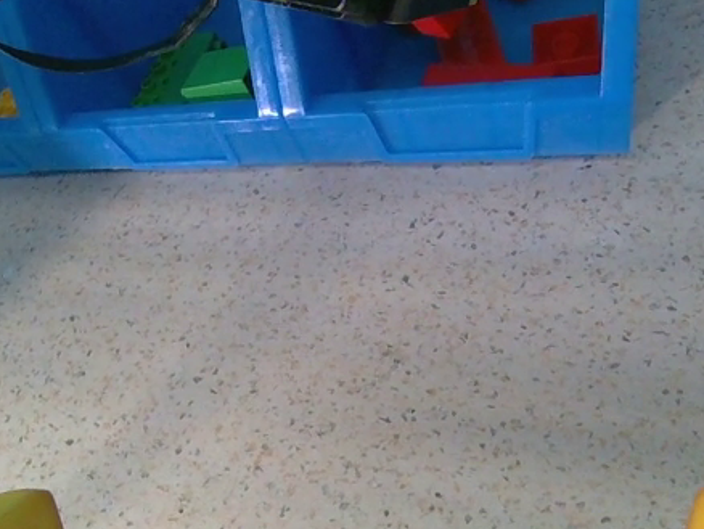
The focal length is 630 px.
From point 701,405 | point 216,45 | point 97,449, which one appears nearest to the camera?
point 701,405

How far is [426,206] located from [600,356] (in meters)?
0.112

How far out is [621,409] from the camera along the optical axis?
0.234 meters

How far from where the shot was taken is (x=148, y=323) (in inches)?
12.98

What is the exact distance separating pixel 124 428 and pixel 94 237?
0.437 feet

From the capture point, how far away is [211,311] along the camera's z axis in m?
0.321

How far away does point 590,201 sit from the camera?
0.944 feet

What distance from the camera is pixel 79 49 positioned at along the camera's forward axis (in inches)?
14.26

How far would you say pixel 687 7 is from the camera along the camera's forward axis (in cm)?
33.4

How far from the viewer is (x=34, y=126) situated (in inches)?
13.59

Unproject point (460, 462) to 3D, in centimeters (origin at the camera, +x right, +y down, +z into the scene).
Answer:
(4.2, 7.7, 24.2)

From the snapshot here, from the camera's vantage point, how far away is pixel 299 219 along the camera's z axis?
0.337 m

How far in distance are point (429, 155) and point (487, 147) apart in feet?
0.088

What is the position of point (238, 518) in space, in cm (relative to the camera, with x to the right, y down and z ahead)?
(-4.7, 10.5, 25.7)

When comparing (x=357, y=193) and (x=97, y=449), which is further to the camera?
(x=357, y=193)

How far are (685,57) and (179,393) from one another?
0.301 meters

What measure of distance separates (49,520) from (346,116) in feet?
0.743

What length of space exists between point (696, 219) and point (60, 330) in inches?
12.75

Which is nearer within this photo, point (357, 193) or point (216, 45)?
point (357, 193)

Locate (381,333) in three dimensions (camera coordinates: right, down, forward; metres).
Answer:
(0.013, 0.031, 0.284)

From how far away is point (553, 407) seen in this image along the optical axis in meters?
0.242

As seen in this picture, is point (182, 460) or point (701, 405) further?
point (182, 460)

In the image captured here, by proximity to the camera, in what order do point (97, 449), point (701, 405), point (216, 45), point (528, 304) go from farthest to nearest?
point (216, 45)
point (97, 449)
point (528, 304)
point (701, 405)
